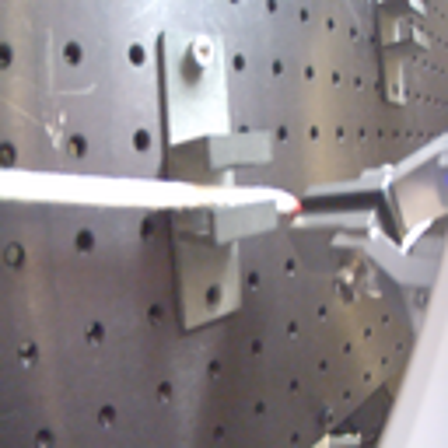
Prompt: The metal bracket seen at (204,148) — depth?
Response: Measured from the camera, the metal bracket seen at (204,148) is 0.117 m away.

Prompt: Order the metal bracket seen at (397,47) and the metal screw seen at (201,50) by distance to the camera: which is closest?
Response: The metal bracket seen at (397,47) and the metal screw seen at (201,50) differ in depth, and the closer of them is the metal screw.

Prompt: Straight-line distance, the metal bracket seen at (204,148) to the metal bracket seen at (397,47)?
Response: As the crow flies, the metal bracket seen at (204,148) to the metal bracket seen at (397,47) is 0.188 m.

